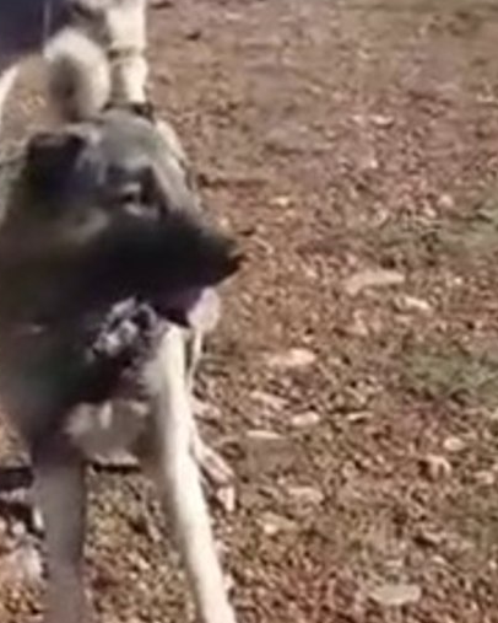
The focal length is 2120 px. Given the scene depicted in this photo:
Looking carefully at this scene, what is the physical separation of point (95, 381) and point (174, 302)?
0.22 metres

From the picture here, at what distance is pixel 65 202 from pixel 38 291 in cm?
18

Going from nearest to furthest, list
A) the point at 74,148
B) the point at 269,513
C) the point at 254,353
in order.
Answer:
the point at 74,148, the point at 269,513, the point at 254,353

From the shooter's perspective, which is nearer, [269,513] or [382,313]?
[269,513]

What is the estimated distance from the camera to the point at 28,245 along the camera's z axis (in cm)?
392

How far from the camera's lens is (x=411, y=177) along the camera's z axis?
292 inches

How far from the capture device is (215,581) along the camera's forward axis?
397 centimetres

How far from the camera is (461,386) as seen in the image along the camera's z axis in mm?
5446

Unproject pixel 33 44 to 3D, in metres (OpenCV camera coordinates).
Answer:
(-0.57, -0.71, 5.64)

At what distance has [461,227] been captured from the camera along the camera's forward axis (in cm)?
680

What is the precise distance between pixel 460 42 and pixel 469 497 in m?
5.69

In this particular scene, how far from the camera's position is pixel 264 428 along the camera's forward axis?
17.2 ft

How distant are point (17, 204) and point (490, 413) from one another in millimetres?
1743

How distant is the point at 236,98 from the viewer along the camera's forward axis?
28.8 ft

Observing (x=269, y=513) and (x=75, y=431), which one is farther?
(x=269, y=513)

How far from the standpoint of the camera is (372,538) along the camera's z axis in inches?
183

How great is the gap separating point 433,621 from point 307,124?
4192 millimetres

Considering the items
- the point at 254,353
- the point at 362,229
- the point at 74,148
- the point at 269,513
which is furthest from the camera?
the point at 362,229

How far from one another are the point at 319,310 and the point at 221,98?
9.46ft

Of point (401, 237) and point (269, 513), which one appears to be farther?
point (401, 237)

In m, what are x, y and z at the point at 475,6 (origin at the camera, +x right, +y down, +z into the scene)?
(1.23, -1.65, 11.51)

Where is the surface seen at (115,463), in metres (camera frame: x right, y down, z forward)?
(-0.30, 0.35, 4.86)

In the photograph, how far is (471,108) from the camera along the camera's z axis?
28.4ft
